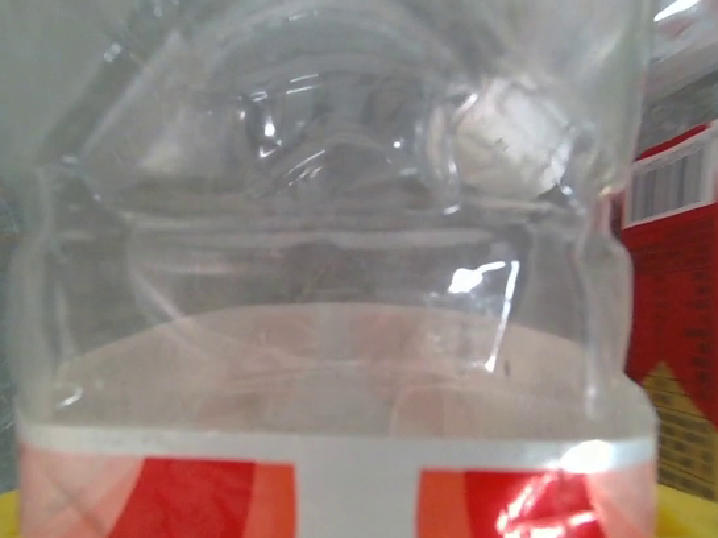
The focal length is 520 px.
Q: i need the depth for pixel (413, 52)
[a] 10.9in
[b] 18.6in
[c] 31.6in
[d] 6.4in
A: d
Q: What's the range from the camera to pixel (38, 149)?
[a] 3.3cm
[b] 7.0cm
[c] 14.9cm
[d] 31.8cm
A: c
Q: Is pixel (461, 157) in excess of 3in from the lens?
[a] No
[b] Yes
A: b
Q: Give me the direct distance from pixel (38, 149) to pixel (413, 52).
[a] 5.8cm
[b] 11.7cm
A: b
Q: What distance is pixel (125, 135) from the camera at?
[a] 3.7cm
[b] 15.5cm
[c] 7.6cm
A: b
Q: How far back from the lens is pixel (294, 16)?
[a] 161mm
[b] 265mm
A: a
